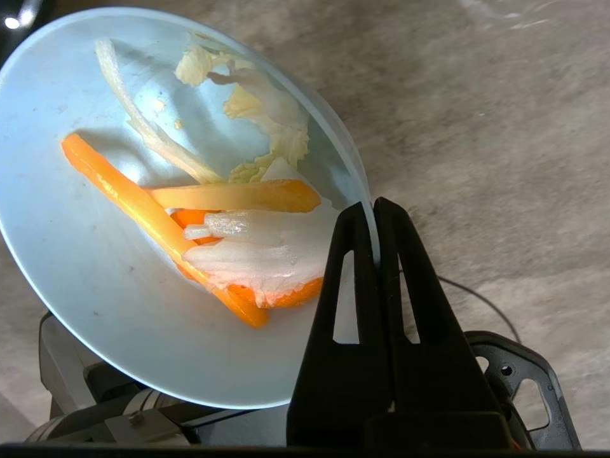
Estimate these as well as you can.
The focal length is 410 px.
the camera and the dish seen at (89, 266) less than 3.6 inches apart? No
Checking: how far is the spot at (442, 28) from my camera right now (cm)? 59.7 centimetres
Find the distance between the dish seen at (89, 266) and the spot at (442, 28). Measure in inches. 24.3 inches
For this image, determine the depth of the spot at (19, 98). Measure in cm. 11.2 centimetres
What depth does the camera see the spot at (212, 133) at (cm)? 13.6 centimetres
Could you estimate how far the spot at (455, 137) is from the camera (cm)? 66.5 centimetres
